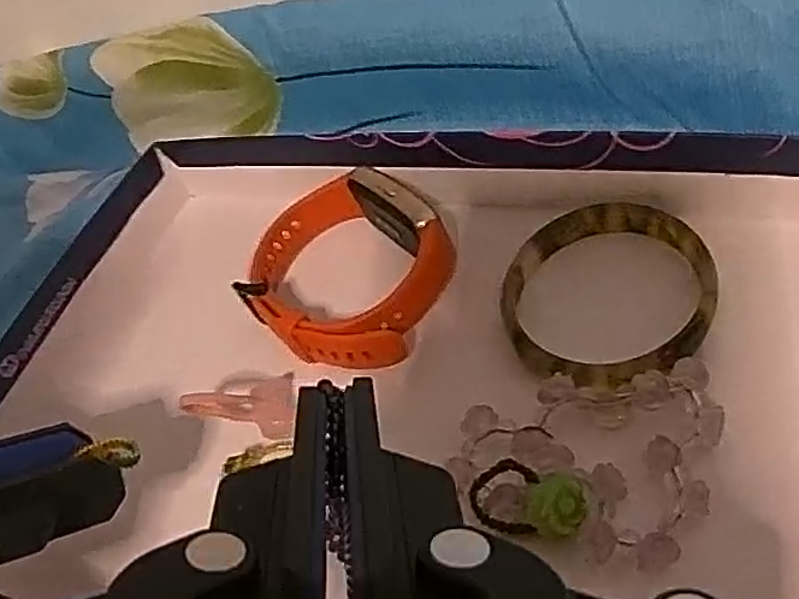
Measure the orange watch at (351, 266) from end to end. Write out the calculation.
True size ≈ 6.1 cm
Edge pixels: (300, 355), (401, 181)
Size in pixels = √((401 − 300)² + (355 − 181)²) = 201 px
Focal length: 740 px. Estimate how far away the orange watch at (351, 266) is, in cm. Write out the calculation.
Depth = focal length × true size / size in pixels = 740 × 6.1 / 201 = 22.5 cm
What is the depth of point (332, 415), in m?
0.11
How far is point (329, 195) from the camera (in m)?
0.25
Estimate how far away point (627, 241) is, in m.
0.21
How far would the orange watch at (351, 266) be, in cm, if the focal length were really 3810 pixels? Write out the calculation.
Depth = focal length × true size / size in pixels = 3810 × 6.1 / 201 = 115.6 cm
